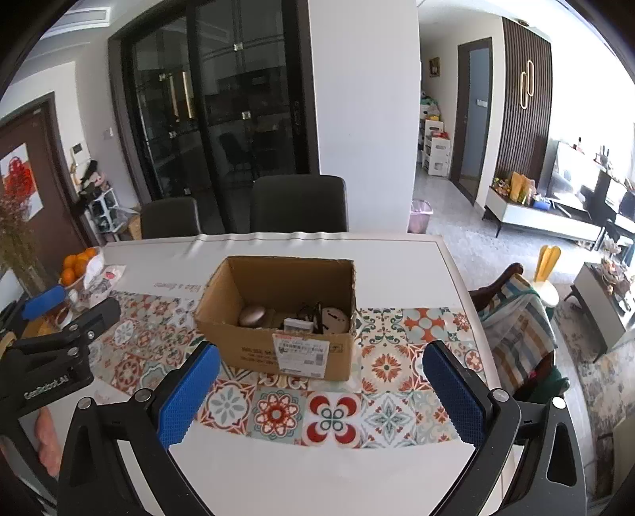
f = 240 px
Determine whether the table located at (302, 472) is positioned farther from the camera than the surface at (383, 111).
no
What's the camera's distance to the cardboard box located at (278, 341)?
31.1 centimetres
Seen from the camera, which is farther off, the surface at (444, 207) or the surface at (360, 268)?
the surface at (444, 207)
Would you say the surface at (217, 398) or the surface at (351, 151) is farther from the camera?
the surface at (351, 151)
